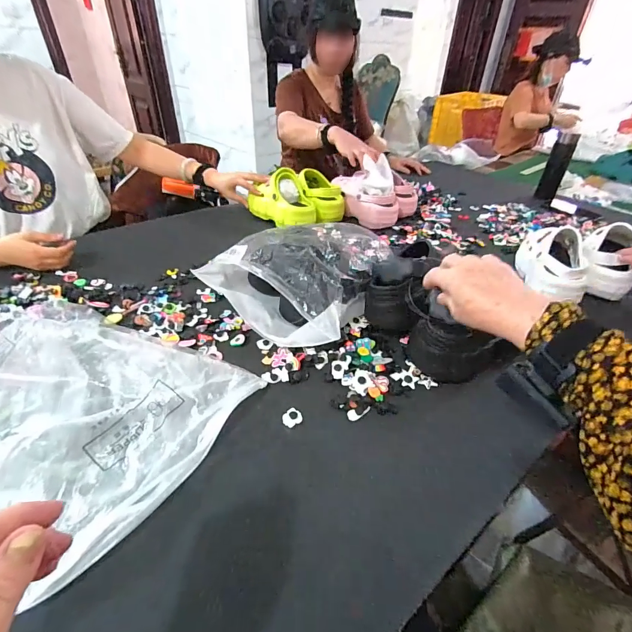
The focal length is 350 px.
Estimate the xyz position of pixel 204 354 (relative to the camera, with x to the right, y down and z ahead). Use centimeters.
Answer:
(-17.5, 6.1, 55.8)

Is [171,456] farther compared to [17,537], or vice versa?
[171,456]

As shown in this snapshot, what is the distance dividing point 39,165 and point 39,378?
658 mm

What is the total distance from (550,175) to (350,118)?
84.7 centimetres

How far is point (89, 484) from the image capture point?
39.1 cm

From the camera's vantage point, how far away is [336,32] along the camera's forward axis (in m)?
1.300

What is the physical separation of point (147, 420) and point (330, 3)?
1.496 meters

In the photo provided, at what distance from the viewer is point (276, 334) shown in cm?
58.6

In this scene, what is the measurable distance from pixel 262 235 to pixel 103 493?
1.516 ft

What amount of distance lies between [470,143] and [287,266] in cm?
223.6

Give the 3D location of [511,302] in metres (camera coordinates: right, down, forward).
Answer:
(0.189, -0.013, 0.342)

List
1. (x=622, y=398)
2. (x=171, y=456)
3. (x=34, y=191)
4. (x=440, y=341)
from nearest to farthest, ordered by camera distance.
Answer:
(x=622, y=398)
(x=171, y=456)
(x=440, y=341)
(x=34, y=191)

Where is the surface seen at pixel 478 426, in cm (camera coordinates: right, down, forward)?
(21.5, 14.6, 46.9)

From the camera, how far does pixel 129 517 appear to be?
36.5 centimetres

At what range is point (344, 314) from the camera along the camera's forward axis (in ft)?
1.933

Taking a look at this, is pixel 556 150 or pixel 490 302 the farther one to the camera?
pixel 556 150

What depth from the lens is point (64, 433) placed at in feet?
1.414

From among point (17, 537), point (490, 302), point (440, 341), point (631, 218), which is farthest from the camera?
point (631, 218)

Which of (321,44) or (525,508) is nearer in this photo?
(525,508)

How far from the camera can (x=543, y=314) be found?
1.019ft

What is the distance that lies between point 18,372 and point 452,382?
0.605m

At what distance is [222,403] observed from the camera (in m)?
0.477

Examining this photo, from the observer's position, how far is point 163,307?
2.173 feet
